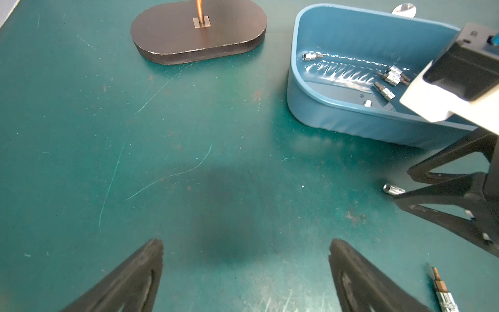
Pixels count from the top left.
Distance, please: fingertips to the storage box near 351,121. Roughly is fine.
roughly 173 millimeters
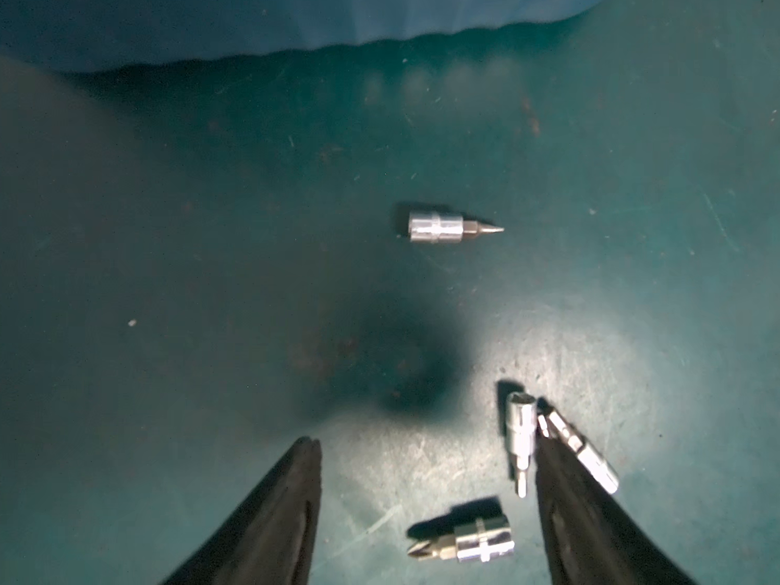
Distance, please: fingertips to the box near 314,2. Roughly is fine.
roughly 114 millimeters
